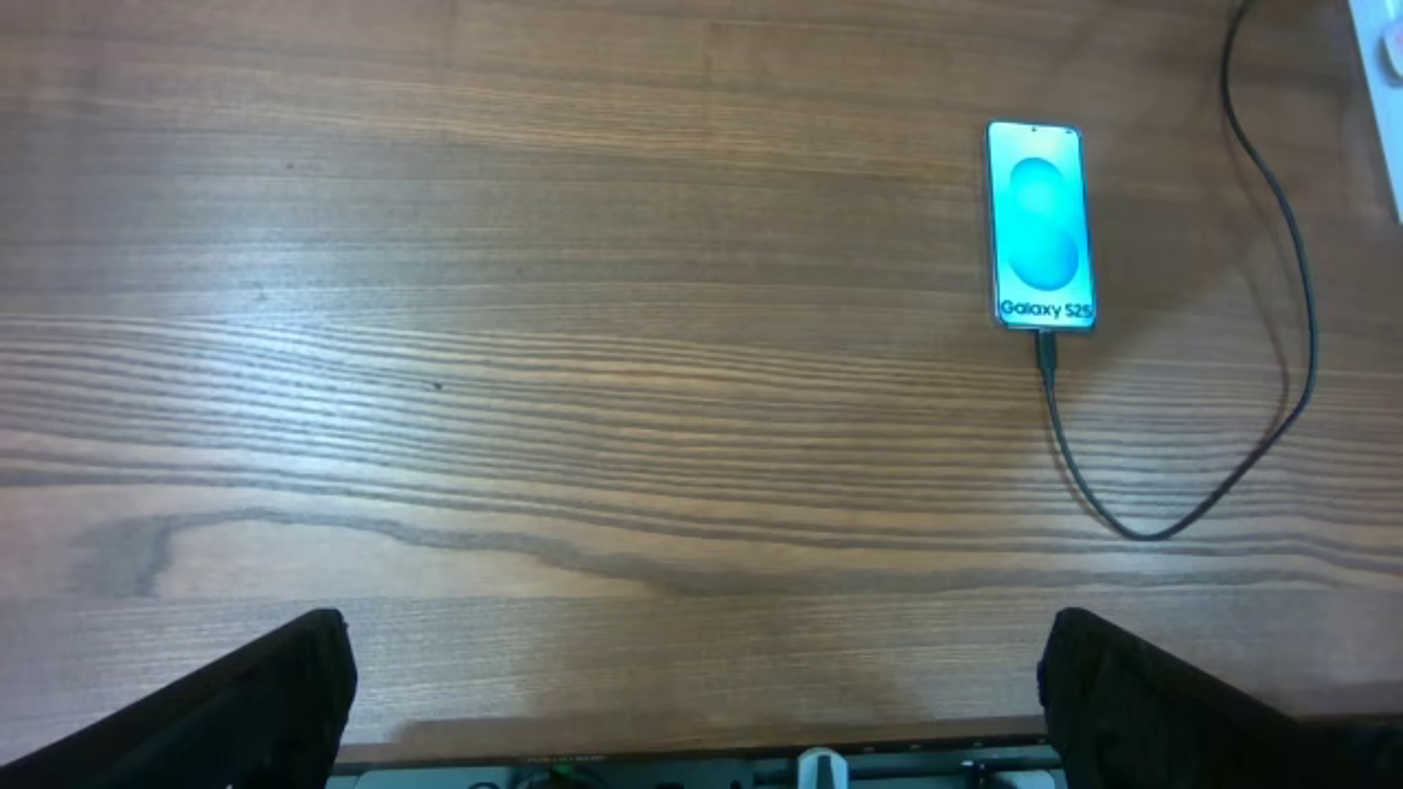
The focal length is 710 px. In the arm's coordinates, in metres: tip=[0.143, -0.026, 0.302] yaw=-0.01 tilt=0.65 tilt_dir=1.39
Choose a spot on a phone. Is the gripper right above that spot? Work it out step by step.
Phone: pixel (1044, 277)
Where the gripper would land: (630, 556)
Offset right in the picture ~ 0.266 m
Offset up in the picture ~ 0.180 m
Picture right, in the arm's axes = (cos(yaw), sin(yaw)) = (cos(-0.01), sin(-0.01)) = (1.000, -0.010)
Picture up, in the arm's axes = (-sin(yaw), cos(yaw)) = (0.010, 1.000)
Move = offset right * picture right + offset up * picture up = 0.266 * (1.000, -0.010) + 0.180 * (0.010, 1.000) = (0.268, 0.177) m
Target = tip + move = (0.143, -0.026) + (0.268, 0.177) = (0.411, 0.151) m
Length of the move = sqrt(0.268**2 + 0.177**2) = 0.321 m
Lined up (within 0.02 m)? 0.321 >= 0.02, so no
